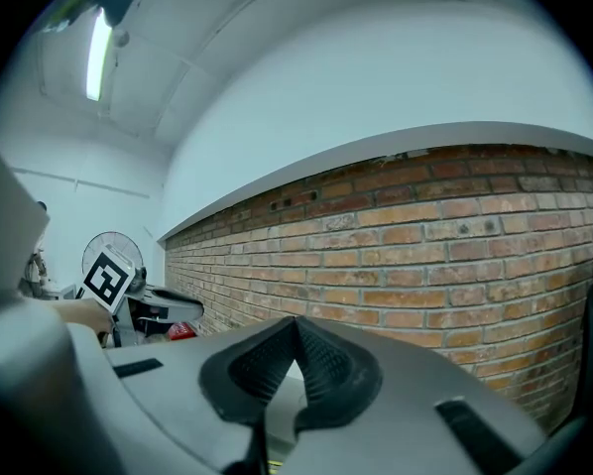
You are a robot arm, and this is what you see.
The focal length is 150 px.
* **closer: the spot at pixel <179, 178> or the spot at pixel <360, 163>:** the spot at pixel <360, 163>
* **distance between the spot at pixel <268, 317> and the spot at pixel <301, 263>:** 286 mm
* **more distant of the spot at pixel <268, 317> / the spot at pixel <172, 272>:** the spot at pixel <172, 272>
